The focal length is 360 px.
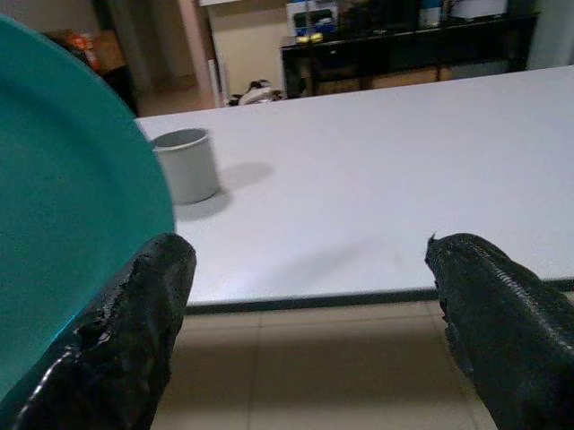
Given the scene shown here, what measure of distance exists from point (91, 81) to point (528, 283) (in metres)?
0.176

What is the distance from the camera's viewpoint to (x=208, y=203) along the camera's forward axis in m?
0.472

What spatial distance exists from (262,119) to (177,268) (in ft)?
2.522

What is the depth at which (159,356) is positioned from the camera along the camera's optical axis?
0.236 ft

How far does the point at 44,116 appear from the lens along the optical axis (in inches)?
6.30

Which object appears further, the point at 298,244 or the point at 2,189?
the point at 298,244

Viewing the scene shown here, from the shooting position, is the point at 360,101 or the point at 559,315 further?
the point at 360,101

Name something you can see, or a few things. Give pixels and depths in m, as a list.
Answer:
- grey mug (186, 163): 0.461 m

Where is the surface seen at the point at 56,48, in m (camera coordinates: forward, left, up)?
(0.150, 0.096, 0.068)

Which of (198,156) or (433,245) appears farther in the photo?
(198,156)

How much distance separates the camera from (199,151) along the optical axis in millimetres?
467

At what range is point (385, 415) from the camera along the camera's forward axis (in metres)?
0.850

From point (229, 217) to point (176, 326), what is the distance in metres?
0.360

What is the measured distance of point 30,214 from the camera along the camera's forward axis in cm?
16.0

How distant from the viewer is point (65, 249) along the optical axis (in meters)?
0.168

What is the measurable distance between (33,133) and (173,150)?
29.3 centimetres

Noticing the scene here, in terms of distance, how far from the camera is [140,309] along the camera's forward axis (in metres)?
0.069

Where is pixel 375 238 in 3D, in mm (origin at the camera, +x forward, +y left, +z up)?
(363, -88, -27)
